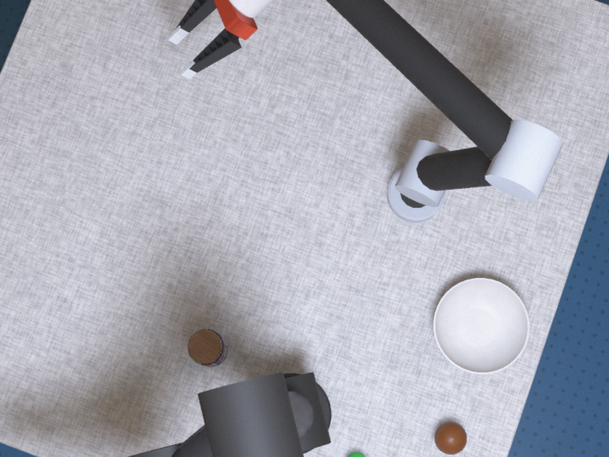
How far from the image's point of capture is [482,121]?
154.2cm

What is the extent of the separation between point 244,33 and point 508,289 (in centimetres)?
63.9

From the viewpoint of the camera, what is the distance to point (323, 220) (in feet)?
6.707

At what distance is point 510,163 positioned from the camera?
1501mm

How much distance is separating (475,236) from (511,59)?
34.0 cm

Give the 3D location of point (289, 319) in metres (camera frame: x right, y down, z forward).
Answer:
(-0.027, 0.162, 2.017)

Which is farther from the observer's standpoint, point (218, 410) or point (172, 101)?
point (172, 101)

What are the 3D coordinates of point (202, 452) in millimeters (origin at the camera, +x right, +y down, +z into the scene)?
(-126, 275, 1392)

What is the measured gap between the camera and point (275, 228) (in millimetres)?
2042

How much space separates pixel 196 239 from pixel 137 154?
0.191 m

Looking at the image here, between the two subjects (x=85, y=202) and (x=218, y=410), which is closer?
(x=218, y=410)

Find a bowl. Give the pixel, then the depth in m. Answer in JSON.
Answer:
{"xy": [481, 326], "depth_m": 2.013}

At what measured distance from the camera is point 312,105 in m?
2.076

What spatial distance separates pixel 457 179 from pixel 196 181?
1.841 ft

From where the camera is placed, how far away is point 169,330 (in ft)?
6.605

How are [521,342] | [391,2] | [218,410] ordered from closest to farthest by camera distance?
[218,410] → [521,342] → [391,2]

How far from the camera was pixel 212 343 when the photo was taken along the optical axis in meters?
1.874

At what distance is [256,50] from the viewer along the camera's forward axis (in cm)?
209.1
